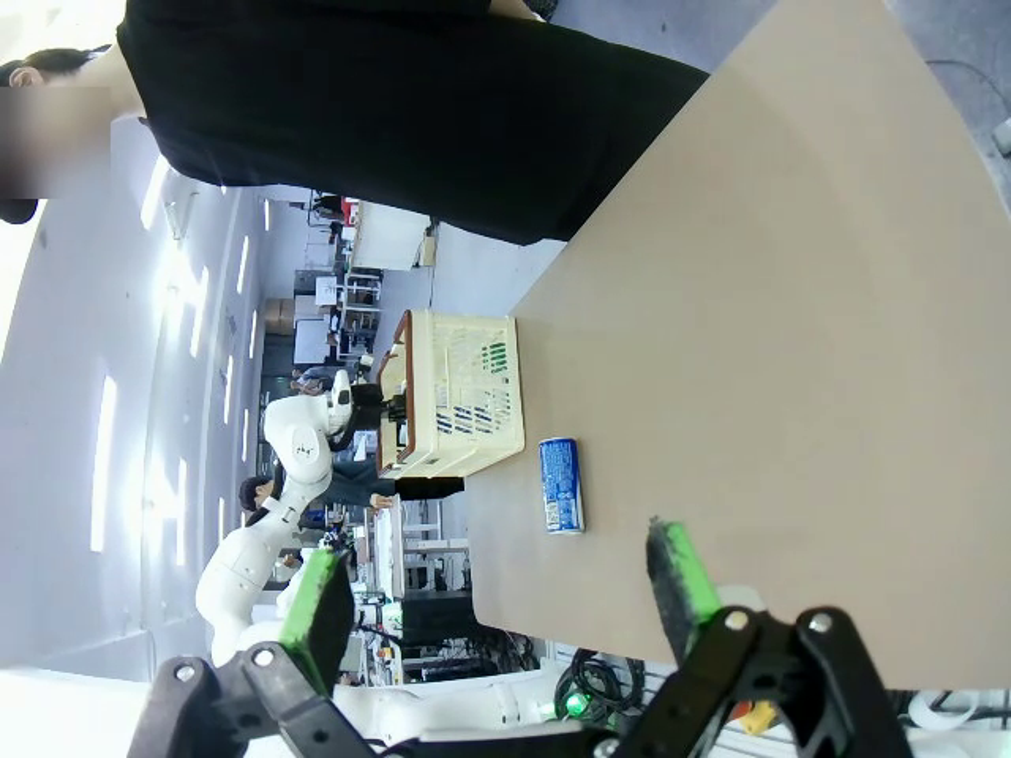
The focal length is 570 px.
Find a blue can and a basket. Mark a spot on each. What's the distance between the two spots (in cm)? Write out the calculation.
Blue can: at (559, 457), depth ≈ 77.2 cm
Basket: at (454, 363), depth ≈ 97.2 cm
Offset in the image plane ≈ 21.1 cm
Depth offset = 97.2 - 77.2 = 20.0 cm
Distance = sqrt(offset in the image plane^2 + depth offset^2) = sqrt(21.1^2 + 20.0^2) = 29.1 cm
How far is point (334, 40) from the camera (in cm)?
55.1
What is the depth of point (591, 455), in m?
0.763
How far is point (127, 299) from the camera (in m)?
3.195
